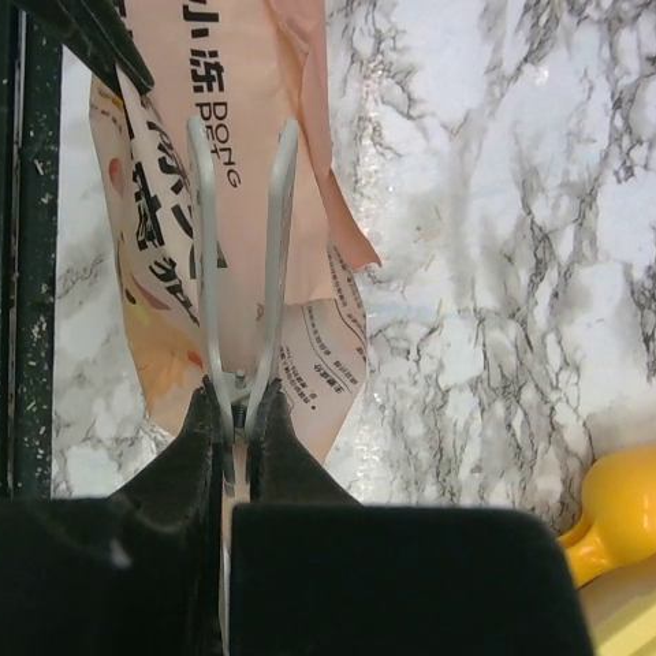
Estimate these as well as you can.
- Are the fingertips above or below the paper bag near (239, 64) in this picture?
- below
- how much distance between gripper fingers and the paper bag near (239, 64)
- 126 mm
